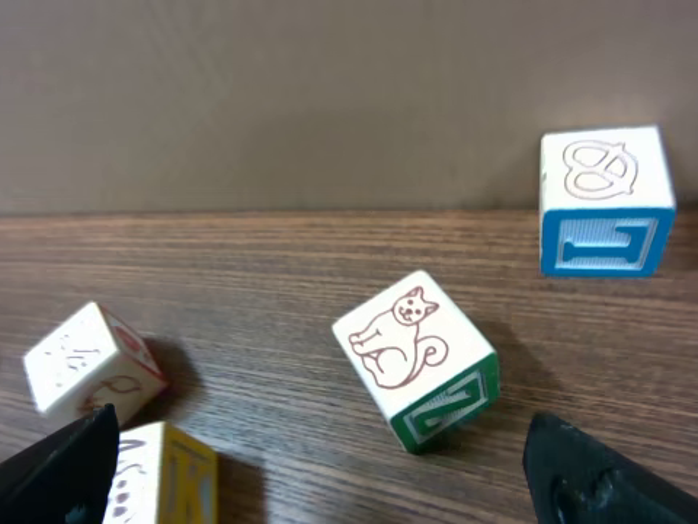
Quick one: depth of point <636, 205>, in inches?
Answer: 4.8 inches
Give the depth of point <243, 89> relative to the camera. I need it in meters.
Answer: 0.160 meters
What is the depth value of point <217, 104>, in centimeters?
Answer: 16.9 centimeters
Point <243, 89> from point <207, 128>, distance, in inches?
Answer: 1.1 inches
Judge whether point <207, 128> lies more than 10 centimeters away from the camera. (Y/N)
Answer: Y
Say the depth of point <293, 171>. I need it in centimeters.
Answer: 18.9 centimeters
